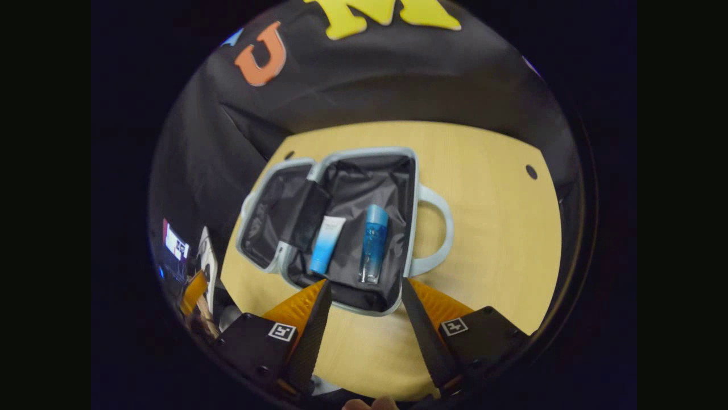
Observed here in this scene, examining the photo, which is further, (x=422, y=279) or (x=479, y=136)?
(x=479, y=136)

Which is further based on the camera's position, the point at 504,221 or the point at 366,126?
the point at 366,126

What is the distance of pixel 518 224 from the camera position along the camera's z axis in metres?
0.32

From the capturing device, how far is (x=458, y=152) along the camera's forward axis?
0.45 metres

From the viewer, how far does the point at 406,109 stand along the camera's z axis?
0.53 metres

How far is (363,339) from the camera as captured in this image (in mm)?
325

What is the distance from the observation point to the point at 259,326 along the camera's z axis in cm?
7.2

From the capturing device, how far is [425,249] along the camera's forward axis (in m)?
0.38

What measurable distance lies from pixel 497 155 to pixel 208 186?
1086mm

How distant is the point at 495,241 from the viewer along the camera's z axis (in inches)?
12.74

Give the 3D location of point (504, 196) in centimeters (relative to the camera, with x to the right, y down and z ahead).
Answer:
(34.9, -6.9, 35.2)

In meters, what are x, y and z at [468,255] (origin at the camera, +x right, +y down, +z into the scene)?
(0.224, 0.080, 0.334)

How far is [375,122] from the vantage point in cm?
62.8

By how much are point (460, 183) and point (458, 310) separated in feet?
1.33

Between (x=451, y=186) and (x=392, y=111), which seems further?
(x=392, y=111)

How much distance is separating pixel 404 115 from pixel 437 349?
724 mm

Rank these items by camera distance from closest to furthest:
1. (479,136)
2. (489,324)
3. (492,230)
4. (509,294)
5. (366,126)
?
1. (489,324)
2. (509,294)
3. (492,230)
4. (479,136)
5. (366,126)

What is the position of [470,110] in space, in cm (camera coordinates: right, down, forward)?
(37.1, -42.4, 44.2)

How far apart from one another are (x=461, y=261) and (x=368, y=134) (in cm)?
55.4

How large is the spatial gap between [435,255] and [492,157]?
1.214 feet

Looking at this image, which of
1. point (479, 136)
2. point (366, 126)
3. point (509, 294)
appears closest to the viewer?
point (509, 294)

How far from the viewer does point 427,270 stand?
1.082 ft

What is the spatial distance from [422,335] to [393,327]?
0.29 metres
